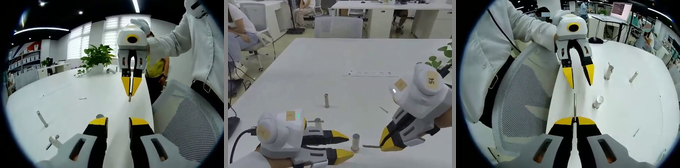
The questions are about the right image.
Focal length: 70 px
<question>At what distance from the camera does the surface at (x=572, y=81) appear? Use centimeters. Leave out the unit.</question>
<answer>15.8</answer>
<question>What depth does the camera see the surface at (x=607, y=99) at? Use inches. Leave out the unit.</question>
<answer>9.3</answer>
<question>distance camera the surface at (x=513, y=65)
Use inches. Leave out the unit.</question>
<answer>7.0</answer>
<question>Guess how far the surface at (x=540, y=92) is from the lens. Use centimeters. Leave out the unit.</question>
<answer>27.9</answer>
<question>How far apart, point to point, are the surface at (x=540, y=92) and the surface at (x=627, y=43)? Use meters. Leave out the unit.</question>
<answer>2.334</answer>
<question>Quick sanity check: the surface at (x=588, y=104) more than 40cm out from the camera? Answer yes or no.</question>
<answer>no</answer>
